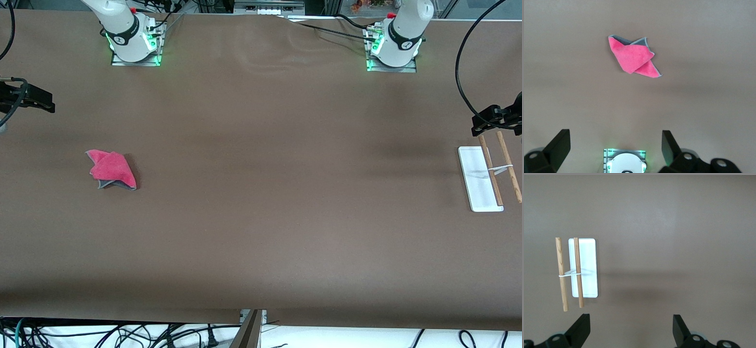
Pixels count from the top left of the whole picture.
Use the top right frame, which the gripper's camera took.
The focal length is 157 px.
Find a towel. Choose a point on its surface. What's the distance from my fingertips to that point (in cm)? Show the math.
Where the fingertips would meet: at (617, 133), depth ≈ 16.4 cm
Towel: at (633, 56), depth ≈ 52.1 cm
Ahead = object depth − fingertip depth = 52.1 − 16.4 = 35.7 cm
Right of the fingertips ≈ 2.8 cm
Down from the fingertips ≈ -12.8 cm
Total distance = √(ahead² + right² + down²) = √(35.7² + 2.8² + (-12.8)²) = 38.0 cm
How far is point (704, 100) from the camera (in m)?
0.629
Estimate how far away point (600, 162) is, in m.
0.736
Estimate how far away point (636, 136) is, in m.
0.687
